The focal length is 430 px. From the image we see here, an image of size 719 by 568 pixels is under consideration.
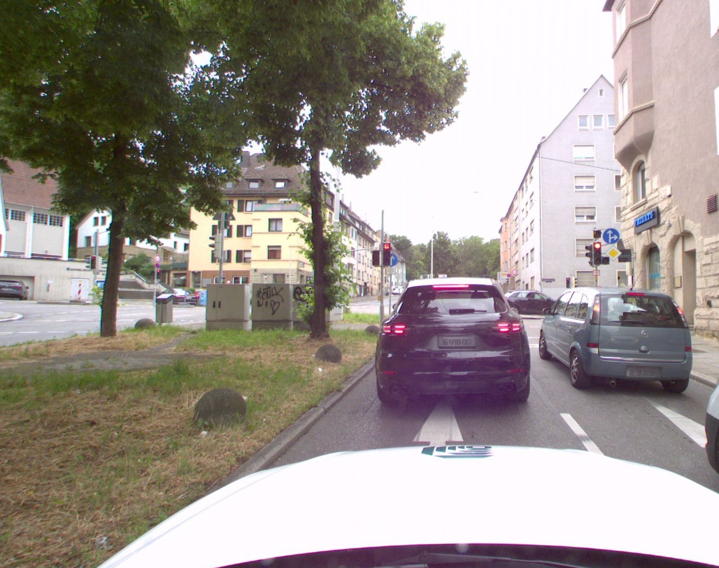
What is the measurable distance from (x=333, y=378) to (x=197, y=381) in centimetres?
175

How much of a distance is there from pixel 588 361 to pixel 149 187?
1041 cm

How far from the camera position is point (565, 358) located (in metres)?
6.81

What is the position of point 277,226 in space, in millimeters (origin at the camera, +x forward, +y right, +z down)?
(50751, -8477, -6322)

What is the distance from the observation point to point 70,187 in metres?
10.3

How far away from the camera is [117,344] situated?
10527 millimetres

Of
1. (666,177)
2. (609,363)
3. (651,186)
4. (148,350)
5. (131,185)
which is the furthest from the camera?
(651,186)

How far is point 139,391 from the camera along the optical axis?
218 inches

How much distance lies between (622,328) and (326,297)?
22.5ft

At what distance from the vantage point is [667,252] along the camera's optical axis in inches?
482

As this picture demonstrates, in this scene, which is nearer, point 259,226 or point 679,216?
point 679,216

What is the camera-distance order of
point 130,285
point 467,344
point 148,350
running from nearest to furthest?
point 467,344 → point 148,350 → point 130,285

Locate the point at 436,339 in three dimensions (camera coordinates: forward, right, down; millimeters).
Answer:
(4943, 925, 642)

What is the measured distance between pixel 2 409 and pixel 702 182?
1441cm

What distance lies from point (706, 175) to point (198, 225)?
1292 centimetres

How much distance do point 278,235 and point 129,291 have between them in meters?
14.6

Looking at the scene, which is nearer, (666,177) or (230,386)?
(230,386)

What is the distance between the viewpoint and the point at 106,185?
10245 millimetres

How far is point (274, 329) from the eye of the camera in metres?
11.1

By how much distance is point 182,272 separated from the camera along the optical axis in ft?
192

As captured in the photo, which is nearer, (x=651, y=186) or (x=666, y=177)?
(x=666, y=177)

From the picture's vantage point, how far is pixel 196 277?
5712 centimetres

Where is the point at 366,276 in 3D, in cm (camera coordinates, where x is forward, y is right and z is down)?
(8123, 188, -135)
